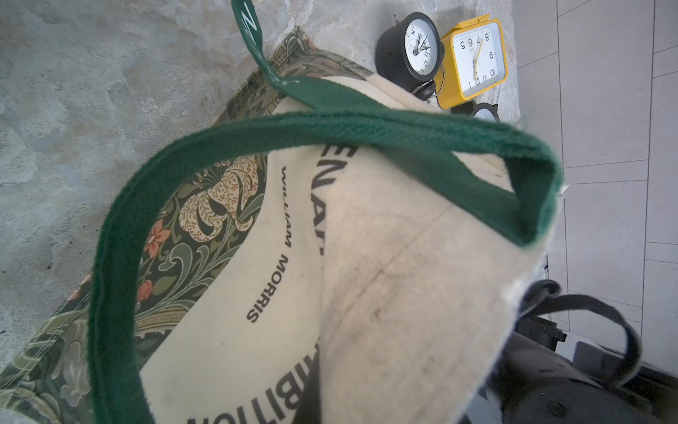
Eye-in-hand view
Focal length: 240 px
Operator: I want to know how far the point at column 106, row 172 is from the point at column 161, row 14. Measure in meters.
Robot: 0.153 m
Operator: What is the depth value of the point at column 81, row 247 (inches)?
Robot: 8.5 in
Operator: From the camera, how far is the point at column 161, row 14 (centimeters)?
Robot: 23.0 cm
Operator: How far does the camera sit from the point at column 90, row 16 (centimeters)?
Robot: 20.8 cm
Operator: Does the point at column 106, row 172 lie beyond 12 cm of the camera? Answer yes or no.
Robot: Yes
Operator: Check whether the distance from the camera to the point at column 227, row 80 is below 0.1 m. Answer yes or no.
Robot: No
